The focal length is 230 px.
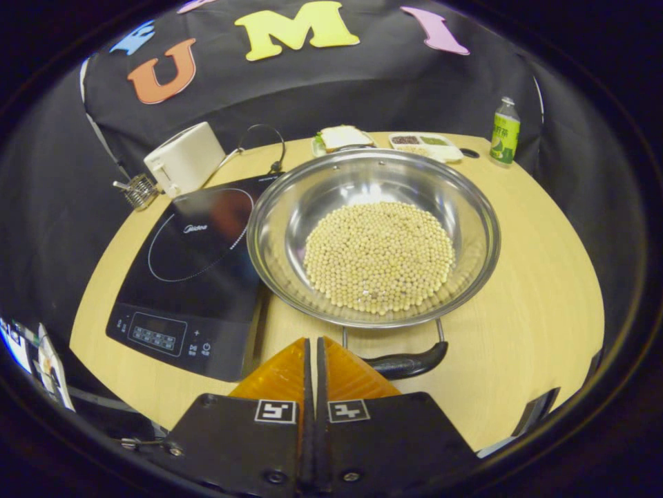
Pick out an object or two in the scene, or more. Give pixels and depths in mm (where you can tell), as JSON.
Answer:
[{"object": "green bottle", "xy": [505, 131]}, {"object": "divided tray", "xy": [424, 144], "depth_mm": 449}, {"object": "whole pot", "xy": [373, 235], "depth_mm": 276}, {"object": "induction cooktop", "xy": [190, 276], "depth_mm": 219}, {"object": "plate", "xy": [319, 146], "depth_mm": 486}, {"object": "table", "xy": [529, 276]}]

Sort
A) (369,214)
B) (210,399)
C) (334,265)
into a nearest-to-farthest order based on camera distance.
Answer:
(210,399) < (334,265) < (369,214)

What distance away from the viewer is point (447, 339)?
189mm

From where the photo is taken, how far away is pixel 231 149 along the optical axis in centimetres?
66.9

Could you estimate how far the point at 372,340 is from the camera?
202 mm

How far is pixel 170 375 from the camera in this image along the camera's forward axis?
0.18 metres

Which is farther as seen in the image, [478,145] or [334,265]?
[478,145]

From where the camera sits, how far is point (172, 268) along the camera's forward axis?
0.23 metres

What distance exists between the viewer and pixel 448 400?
144 mm

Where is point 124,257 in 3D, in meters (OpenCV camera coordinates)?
(-0.470, 0.019, 0.345)

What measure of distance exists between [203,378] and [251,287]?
0.15m

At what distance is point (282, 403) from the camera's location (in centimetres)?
6.3

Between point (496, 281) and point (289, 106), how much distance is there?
0.74m

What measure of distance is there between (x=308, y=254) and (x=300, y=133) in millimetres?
597

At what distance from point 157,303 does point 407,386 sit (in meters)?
0.28

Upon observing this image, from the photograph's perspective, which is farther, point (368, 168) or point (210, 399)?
point (368, 168)

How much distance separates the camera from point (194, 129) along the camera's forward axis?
42.2 cm

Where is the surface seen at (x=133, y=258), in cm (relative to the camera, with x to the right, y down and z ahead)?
(-41.8, 2.0, 33.4)
